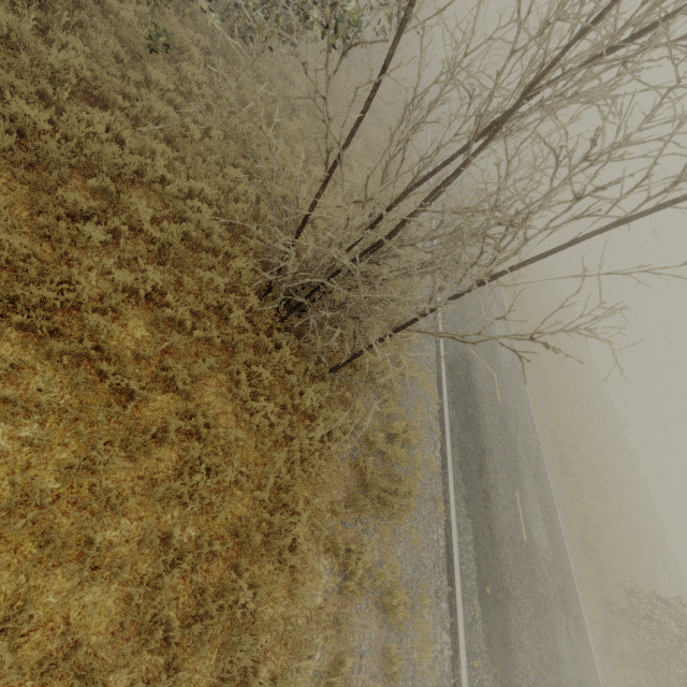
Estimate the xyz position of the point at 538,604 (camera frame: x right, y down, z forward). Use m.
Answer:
(5.44, 7.29, 9.59)

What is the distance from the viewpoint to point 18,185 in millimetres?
5449

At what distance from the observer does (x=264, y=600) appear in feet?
16.9

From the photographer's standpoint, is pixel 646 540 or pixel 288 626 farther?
pixel 646 540

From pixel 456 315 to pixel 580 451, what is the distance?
1038cm

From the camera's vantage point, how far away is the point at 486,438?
1175 centimetres

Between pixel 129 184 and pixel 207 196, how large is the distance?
155 centimetres

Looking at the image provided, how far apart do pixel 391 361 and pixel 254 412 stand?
16.1 feet

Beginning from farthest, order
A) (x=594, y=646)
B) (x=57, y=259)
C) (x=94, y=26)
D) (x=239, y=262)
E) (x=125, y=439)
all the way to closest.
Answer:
(x=594, y=646) > (x=94, y=26) > (x=239, y=262) > (x=57, y=259) > (x=125, y=439)

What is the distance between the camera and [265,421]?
6.33 metres

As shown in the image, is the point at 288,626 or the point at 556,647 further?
the point at 556,647

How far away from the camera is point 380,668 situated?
598 cm

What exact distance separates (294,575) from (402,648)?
8.78 feet

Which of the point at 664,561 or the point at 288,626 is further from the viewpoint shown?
the point at 664,561

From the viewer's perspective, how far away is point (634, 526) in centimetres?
2006

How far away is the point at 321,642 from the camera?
555 cm

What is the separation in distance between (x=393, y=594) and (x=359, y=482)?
202 cm

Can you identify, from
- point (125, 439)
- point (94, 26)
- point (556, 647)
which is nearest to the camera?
point (125, 439)

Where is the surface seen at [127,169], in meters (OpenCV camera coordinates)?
(-4.15, -3.35, 6.59)

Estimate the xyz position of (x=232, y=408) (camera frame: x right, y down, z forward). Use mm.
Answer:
(-2054, 1201, 6352)

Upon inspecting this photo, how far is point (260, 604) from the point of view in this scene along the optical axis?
514cm

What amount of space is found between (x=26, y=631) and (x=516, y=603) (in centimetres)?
1022
